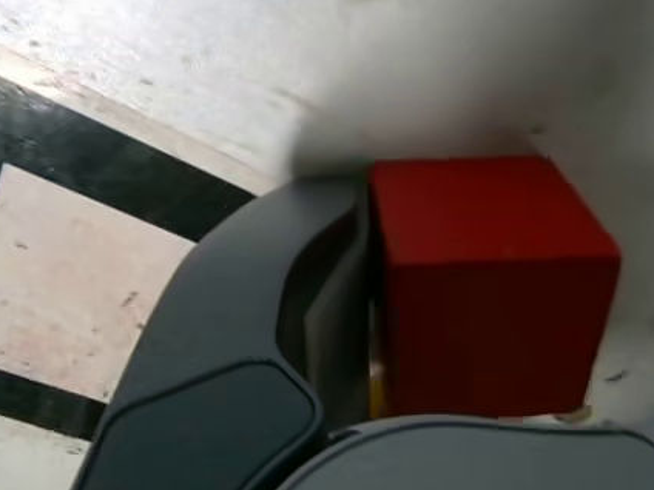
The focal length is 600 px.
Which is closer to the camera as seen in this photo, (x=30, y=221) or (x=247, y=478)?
(x=247, y=478)

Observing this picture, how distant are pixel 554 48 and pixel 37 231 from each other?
0.395 feet

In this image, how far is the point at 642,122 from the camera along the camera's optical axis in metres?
0.131

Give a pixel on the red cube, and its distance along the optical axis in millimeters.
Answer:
[489, 281], 101 millimeters

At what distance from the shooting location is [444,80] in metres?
0.124

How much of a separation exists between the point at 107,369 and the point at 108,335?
0.012m

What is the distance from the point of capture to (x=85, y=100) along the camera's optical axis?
12.4 centimetres

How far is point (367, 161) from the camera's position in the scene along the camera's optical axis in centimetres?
13.4

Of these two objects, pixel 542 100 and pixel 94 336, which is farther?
pixel 94 336

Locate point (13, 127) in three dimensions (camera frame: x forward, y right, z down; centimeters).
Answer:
(12.7, -6.5, -2.5)

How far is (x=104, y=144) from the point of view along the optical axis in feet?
0.426

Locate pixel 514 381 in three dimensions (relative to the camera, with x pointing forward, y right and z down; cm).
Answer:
(11.2, 3.6, 2.6)

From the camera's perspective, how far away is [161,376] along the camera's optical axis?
0.250 feet

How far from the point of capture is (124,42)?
0.118 m

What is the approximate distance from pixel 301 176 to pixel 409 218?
3.3 centimetres

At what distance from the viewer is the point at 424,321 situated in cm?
10.5

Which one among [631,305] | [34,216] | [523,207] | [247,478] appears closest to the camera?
[247,478]
